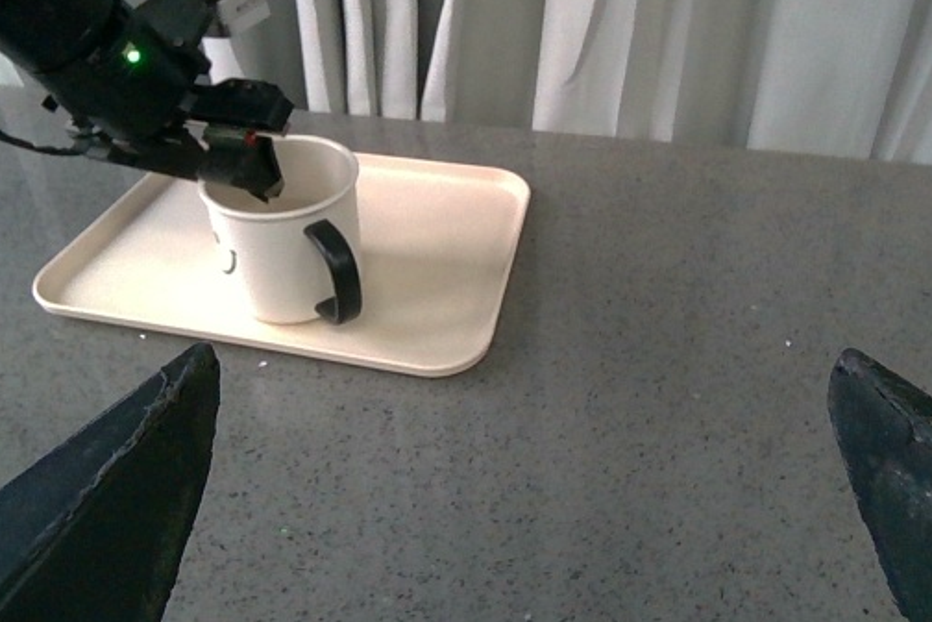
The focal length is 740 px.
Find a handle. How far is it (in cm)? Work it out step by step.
Pixel: (339, 310)
Edge pixels: (326, 221), (342, 322)
Size in the image = sqrt((342 - 326)**2 + (322 - 221)**2) = 102 px
Physical size ~ 5.9 cm
Distance from the camera = focal length * physical size / size in the image = 740 * 5.9 / 102 = 42.8 cm
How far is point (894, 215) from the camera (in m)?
0.561
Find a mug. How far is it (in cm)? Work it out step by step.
Pixel: (289, 248)
Edge pixels: (214, 232), (357, 228)
Size in the image = sqrt((357 - 214)**2 + (232 - 228)**2) = 143 px
Physical size ~ 8.1 cm
Distance from the camera = focal length * physical size / size in the image = 740 * 8.1 / 143 = 41.9 cm
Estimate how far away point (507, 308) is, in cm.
47.1
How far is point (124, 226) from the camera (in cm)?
54.7
